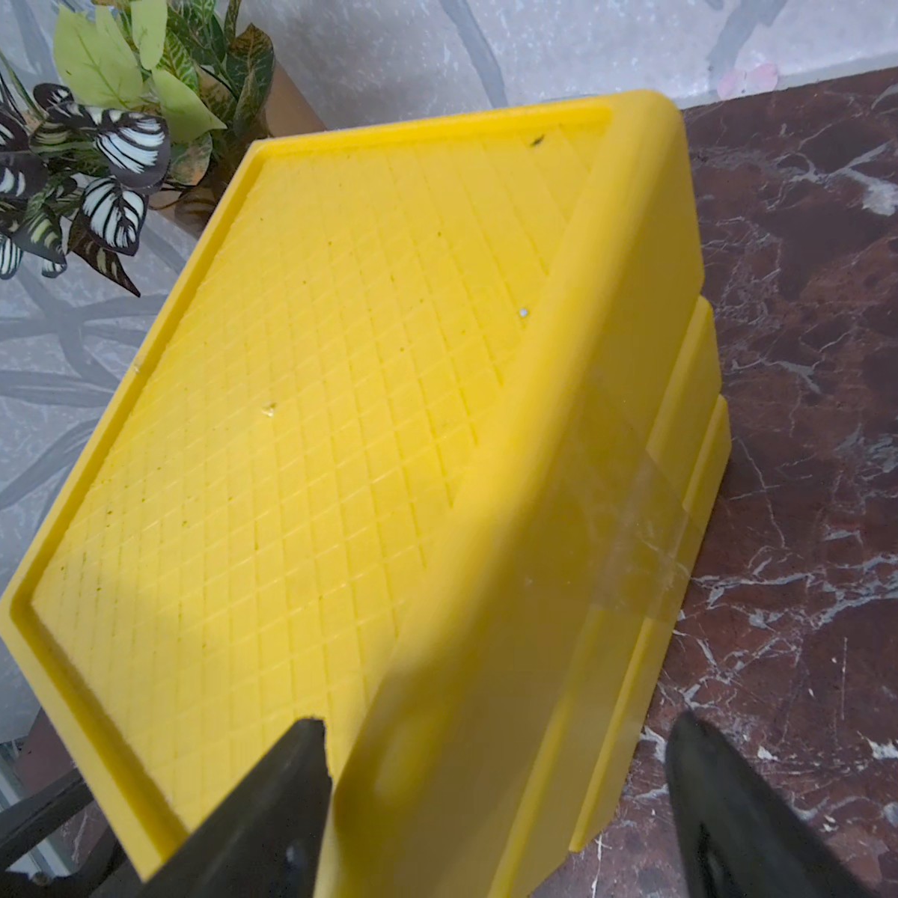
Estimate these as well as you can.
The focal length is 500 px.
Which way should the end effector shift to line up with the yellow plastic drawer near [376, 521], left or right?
Left.
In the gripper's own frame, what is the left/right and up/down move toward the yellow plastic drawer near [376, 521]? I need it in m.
0.030 m to the left and 0.020 m up.
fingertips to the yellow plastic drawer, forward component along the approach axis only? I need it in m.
0.038 m.
